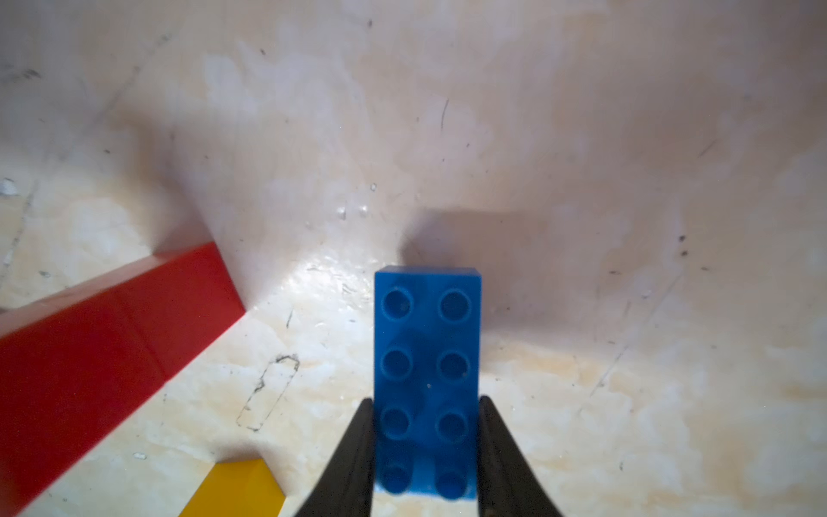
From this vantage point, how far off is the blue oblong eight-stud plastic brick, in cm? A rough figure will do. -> 8 cm
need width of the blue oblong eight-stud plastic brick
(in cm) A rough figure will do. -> 3 cm
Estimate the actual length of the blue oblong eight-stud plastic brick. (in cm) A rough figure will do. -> 6 cm
